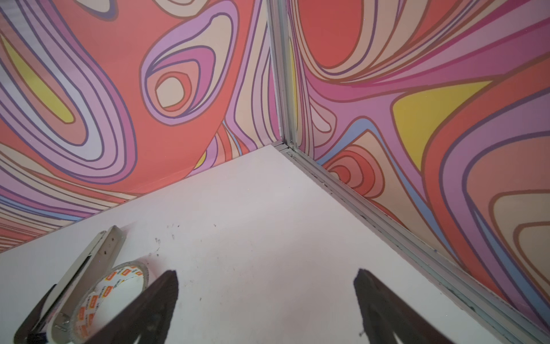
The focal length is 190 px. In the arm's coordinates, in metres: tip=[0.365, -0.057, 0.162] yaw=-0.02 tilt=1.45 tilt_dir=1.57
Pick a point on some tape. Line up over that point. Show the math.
Tape: at (121, 284)
Where the gripper would land: below the picture
Offset right in the picture ≈ -0.234 m
Offset up in the picture ≈ 0.099 m
Picture right, in the arm's axes = (cos(yaw), sin(yaw)) = (cos(-0.02), sin(-0.02)) = (1.000, -0.020)
Picture up, in the arm's axes = (-sin(yaw), cos(yaw)) = (0.020, 1.000)
Move = offset right × picture right + offset up × picture up = -0.234 × (1.000, -0.020) + 0.099 × (0.020, 1.000) = (-0.232, 0.104) m
Goal = tip + move = (0.365, -0.057) + (-0.232, 0.104) = (0.133, 0.047) m
Length of the move = √((-0.232)² + 0.104²) = 0.254 m
Lined up already (within 0.02 m)? 0.254 ≥ 0.02, so no
